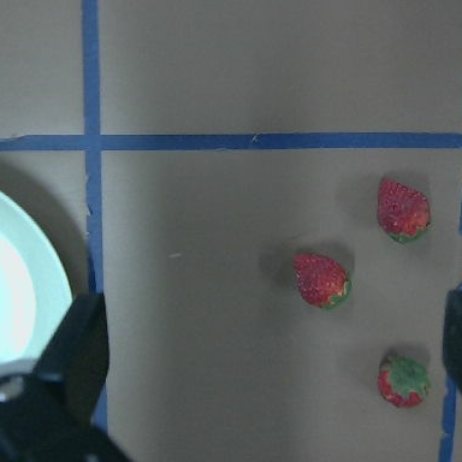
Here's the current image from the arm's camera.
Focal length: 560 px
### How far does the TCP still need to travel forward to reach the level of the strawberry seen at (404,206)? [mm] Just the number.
177

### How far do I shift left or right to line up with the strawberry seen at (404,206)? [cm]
8.6 to the right

